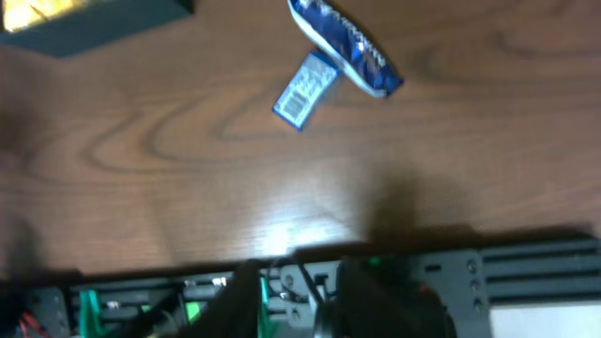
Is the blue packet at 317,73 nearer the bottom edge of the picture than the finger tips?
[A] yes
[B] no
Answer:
[B] no
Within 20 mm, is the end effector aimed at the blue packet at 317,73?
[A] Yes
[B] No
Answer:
[B] No
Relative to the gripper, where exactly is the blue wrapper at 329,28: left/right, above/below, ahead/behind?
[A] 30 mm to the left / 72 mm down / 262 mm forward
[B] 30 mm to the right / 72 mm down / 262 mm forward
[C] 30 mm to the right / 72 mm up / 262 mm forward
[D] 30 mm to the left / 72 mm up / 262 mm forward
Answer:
[C] 30 mm to the right / 72 mm up / 262 mm forward
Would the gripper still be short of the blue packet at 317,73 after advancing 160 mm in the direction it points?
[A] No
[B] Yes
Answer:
[B] Yes
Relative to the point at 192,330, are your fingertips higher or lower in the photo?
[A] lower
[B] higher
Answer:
[B] higher
